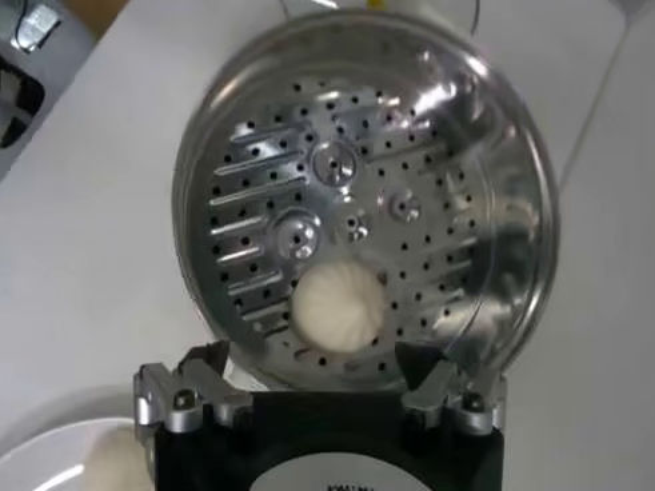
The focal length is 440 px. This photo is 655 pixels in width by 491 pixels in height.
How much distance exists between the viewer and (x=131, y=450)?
0.405 metres

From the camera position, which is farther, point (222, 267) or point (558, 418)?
point (558, 418)

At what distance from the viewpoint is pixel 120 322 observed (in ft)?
1.496

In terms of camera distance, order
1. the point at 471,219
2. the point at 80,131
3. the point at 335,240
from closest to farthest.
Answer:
the point at 335,240 < the point at 471,219 < the point at 80,131

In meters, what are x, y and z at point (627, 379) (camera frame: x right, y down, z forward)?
(0.419, 0.188, 0.643)

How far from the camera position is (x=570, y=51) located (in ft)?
2.192

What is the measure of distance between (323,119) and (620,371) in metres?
0.564

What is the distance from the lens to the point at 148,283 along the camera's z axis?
468 mm

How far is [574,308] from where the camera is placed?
627 millimetres

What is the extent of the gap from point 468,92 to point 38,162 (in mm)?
438

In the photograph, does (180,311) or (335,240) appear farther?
(180,311)

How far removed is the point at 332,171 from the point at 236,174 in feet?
0.274

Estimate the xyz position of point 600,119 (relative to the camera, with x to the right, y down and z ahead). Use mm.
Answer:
(400, -185, 673)

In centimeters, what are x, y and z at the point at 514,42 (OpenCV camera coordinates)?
(26.3, -28.8, 64.0)

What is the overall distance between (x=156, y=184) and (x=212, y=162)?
158mm

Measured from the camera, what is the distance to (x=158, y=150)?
484mm

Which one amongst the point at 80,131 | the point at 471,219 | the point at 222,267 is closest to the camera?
the point at 222,267

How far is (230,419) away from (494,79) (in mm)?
328

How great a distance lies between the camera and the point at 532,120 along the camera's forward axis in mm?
362

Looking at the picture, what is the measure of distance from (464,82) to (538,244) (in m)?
0.146

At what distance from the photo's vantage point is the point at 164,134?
1.602 feet

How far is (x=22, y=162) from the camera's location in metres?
0.440
